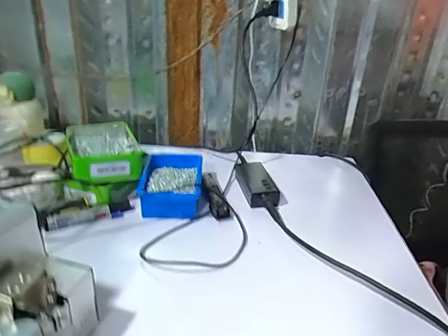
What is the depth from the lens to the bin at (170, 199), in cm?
66.5
